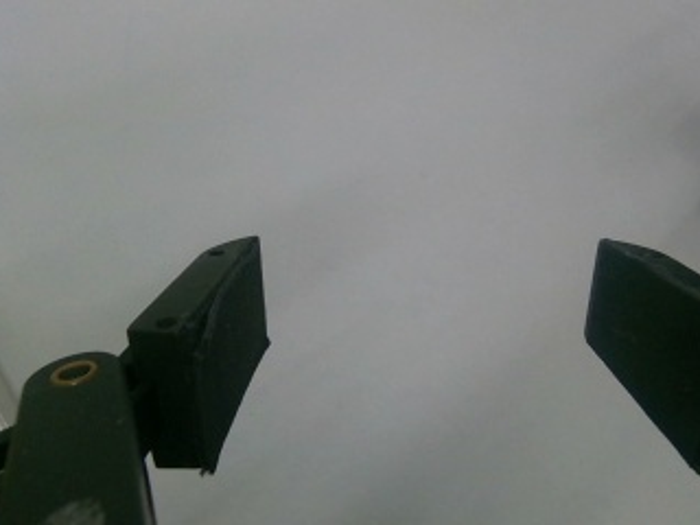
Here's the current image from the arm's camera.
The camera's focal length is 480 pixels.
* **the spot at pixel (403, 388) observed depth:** 18.6cm.
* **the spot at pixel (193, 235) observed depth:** 18.8cm.
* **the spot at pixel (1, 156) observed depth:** 18.0cm.
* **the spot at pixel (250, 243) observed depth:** 9.9cm.
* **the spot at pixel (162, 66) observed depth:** 21.1cm.
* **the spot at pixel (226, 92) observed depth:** 21.5cm.
